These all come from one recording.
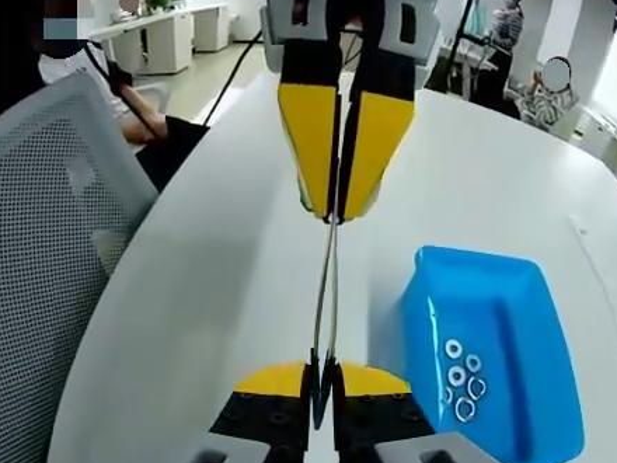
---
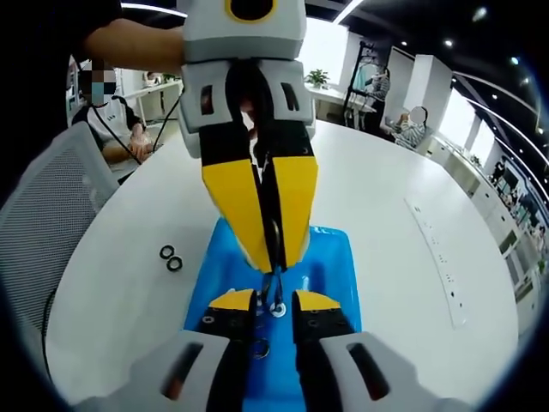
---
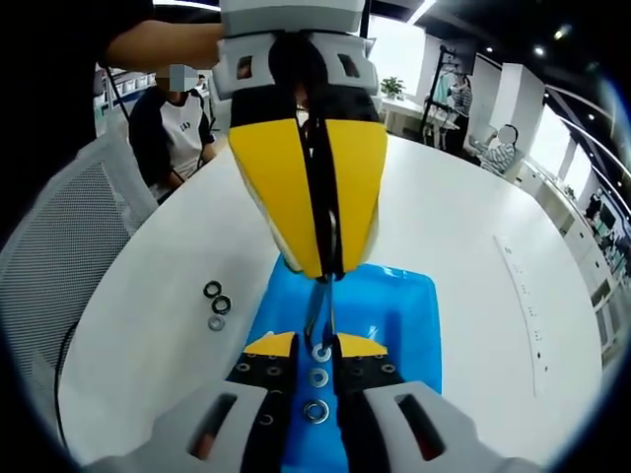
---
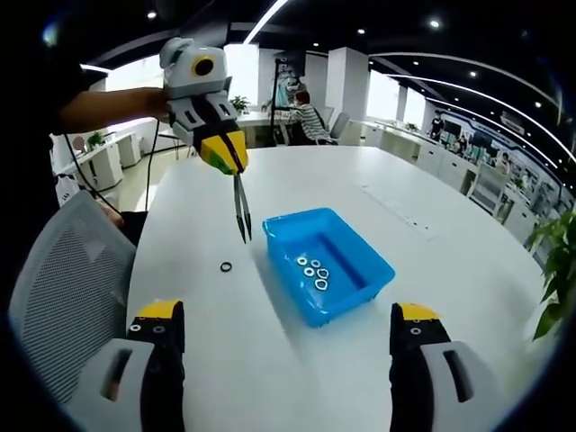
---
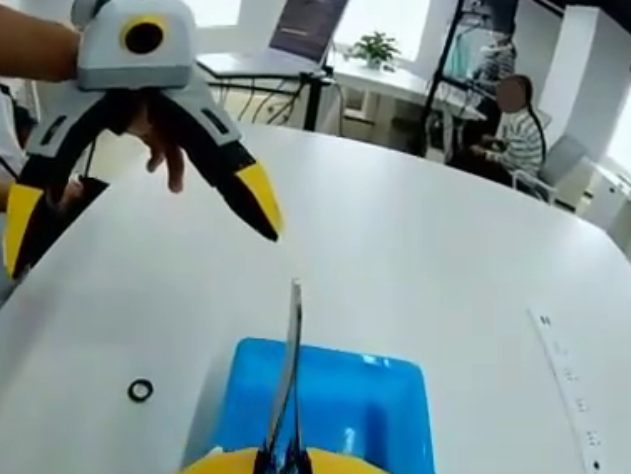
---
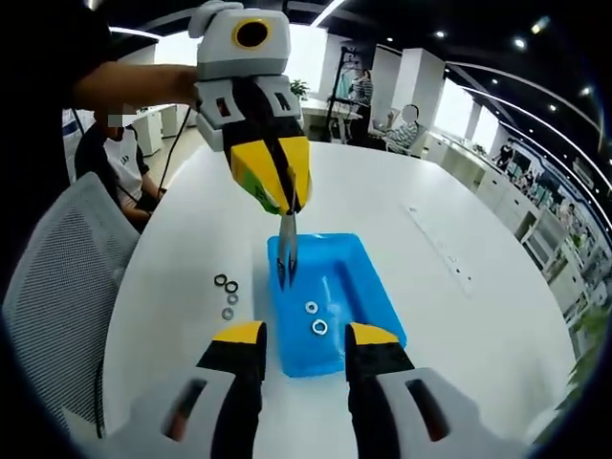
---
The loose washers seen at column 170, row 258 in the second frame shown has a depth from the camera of 17.3 centimetres.
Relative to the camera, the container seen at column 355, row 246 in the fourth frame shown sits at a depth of 26.9 centimetres.
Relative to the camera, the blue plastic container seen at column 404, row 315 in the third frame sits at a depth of 16.3 centimetres.
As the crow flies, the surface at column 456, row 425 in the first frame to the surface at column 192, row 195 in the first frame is 31.0 centimetres.
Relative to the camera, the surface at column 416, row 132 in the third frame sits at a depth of 215.8 centimetres.
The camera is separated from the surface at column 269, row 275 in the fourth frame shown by 26.4 centimetres.
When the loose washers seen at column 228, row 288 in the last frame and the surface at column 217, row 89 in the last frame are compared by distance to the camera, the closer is the surface at column 217, row 89 in the last frame.
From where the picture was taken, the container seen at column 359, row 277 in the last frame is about 25.8 centimetres away.
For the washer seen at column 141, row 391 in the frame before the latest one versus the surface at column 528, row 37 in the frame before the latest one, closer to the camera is the washer seen at column 141, row 391 in the frame before the latest one.
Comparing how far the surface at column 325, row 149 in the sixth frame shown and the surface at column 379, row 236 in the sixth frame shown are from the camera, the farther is the surface at column 325, row 149 in the sixth frame shown.
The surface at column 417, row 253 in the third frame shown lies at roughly 23.7 centimetres from the camera.
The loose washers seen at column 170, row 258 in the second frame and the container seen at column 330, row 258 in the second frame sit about 17.4 centimetres from each other.
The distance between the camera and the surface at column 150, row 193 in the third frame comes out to 25.1 centimetres.
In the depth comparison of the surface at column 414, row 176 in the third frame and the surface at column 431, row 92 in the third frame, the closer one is the surface at column 414, row 176 in the third frame.
